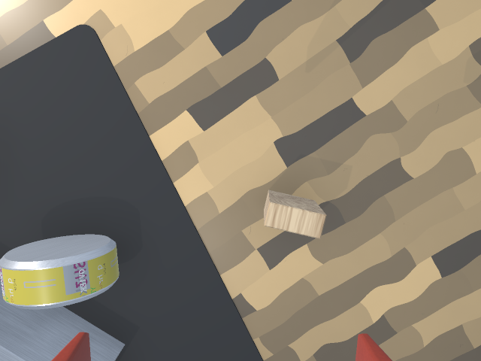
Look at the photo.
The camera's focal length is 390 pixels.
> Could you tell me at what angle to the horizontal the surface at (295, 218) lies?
approx. 0 degrees
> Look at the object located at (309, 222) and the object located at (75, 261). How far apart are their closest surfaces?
approx. 12.3 centimetres
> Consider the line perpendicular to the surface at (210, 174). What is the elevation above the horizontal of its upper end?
approx. 90 degrees
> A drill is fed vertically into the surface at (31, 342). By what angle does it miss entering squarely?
approx. 90 degrees
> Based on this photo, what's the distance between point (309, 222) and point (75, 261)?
approx. 16.9 centimetres
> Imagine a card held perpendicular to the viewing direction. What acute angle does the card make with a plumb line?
approx. 83 degrees
